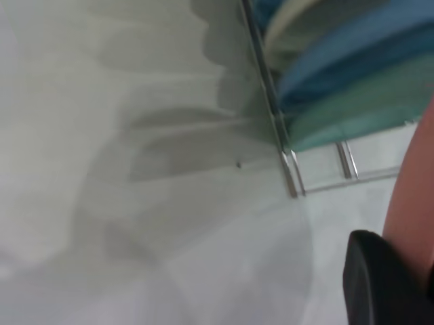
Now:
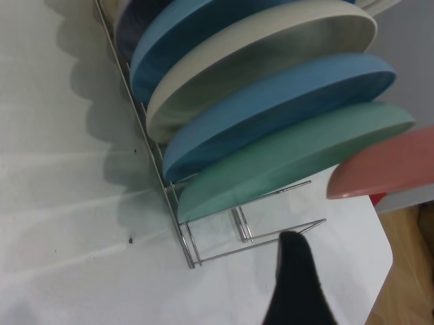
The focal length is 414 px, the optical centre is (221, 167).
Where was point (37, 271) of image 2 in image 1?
[159, 183]
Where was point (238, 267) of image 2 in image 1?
[339, 202]
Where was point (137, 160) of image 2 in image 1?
[248, 86]
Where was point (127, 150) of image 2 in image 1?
[239, 76]
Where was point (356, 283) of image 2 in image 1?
out of view
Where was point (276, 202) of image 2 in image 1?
[384, 140]
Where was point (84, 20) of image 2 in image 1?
out of view
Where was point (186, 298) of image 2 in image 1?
[287, 225]
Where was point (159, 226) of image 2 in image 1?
[265, 154]
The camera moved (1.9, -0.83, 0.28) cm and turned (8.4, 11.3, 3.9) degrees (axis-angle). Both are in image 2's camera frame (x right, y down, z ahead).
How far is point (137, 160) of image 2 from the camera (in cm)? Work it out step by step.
Same point in image 1: (248, 86)
Lens distortion: small
Corrected for the turn = (248, 86) rotated by (-8.4, -11.3, -3.9) degrees = (163, 149)
Shift in x = 163 - 137 = 26 px
Pixels from centre = 163 - 221 = -58 px
Depth = (focal length * move right - pixels from centre * move ahead) / shift = (414 * 1.9 - (-58) * 0.28) / 26 = (786.6 - (-16.24)) / 26 = 802.84 / 26 = 30.9 cm
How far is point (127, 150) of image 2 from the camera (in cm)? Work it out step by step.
Same point in image 1: (239, 76)
Lens distortion: small
Corrected for the turn = (239, 76) rotated by (-8.4, -11.3, -3.9) degrees = (153, 139)
Shift in x = 153 - 127 = 26 px
Pixels from centre = 153 - 221 = -68 px
Depth = (focal length * move right - pixels from centre * move ahead) / shift = (414 * 1.9 - (-68) * 0.28) / 26 = (786.6 - (-19.04)) / 26 = 805.64 / 26 = 31.0 cm
